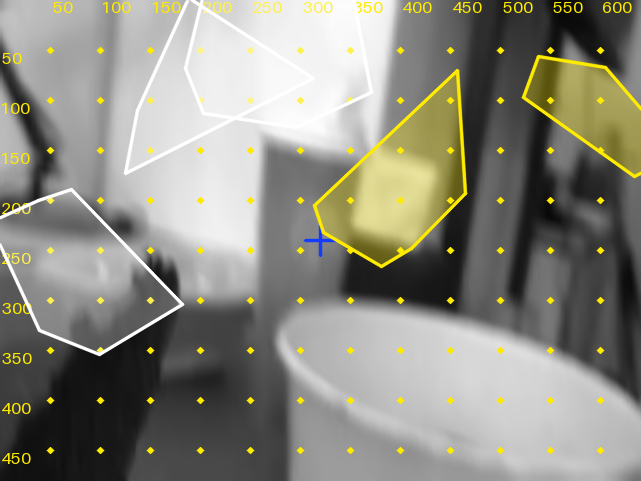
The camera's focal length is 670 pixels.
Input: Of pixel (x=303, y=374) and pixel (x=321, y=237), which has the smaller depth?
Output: pixel (x=303, y=374)
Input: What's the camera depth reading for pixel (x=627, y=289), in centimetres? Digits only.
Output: 250
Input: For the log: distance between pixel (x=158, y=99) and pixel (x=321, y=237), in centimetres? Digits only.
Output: 74
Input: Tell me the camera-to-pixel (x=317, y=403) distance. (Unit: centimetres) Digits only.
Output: 34
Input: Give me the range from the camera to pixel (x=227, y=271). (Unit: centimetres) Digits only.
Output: 69
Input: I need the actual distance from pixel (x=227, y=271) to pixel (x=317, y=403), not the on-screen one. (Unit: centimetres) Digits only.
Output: 36
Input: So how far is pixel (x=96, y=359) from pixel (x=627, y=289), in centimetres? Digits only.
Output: 271
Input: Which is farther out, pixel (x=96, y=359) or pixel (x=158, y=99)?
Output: pixel (x=158, y=99)
